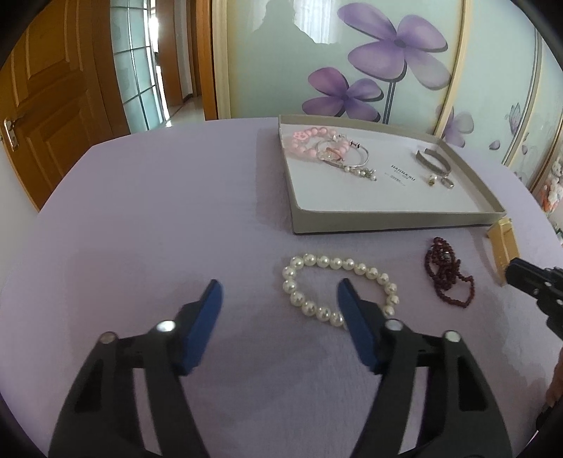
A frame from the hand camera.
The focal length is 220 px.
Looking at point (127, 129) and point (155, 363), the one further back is point (127, 129).
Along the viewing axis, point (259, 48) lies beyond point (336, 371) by 34.7 cm.
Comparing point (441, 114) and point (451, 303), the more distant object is point (441, 114).
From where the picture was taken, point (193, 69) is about 254.3 cm away.
